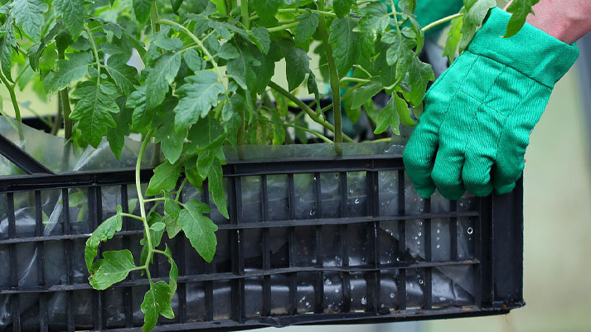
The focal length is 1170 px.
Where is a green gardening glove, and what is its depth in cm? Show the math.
Location: (485, 111)
Edges: (428, 197), (539, 30)
Size in pixels = sqrt((539 - 428)^2 + (197 - 30)^2) = 201 px
Physical size ≈ 21.7 cm
Distance = focal length * physical size / size in pixels = 1170 * 21.7 / 201 = 126.3 cm
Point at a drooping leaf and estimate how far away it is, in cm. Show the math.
Location: (196, 98)
Edges: (175, 128), (215, 71)
Size in pixels = sqrt((215 - 175)^2 + (128 - 71)^2) = 70 px
Physical size ≈ 6.8 cm
Distance = focal length * physical size / size in pixels = 1170 * 6.8 / 70 = 113.7 cm
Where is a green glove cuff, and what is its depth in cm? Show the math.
Location: (524, 50)
Edges: (478, 31), (571, 66)
Size in pixels = sqrt((571 - 478)^2 + (66 - 31)^2) = 99 px
Physical size ≈ 10.8 cm
Distance = focal length * physical size / size in pixels = 1170 * 10.8 / 99 = 127.6 cm
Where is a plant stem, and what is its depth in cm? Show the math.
Location: (141, 199)
Edges: (143, 137), (151, 282)
Size in pixels = sqrt((151 - 143)^2 + (282 - 137)^2) = 145 px
Physical size ≈ 15.3 cm
Distance = focal length * physical size / size in pixels = 1170 * 15.3 / 145 = 123.5 cm
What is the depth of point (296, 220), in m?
1.260
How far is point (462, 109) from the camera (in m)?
1.260
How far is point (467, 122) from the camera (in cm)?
126.1
